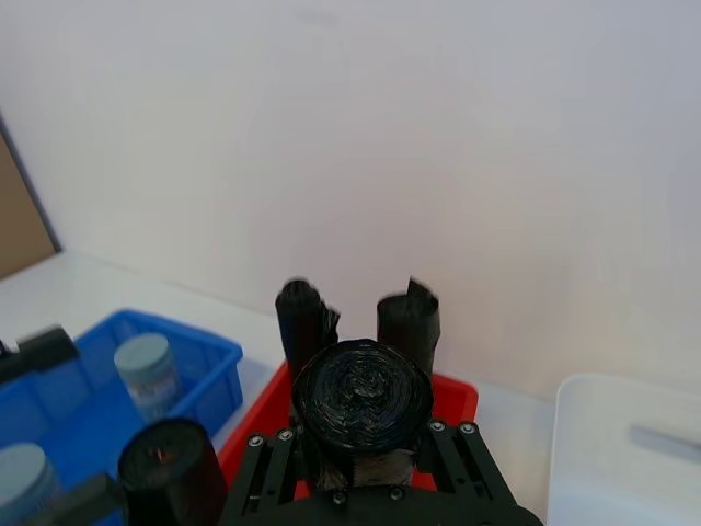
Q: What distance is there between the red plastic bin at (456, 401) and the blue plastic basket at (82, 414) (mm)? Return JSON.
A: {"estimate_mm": 380}
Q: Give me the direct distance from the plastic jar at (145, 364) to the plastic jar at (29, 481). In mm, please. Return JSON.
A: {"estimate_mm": 120}
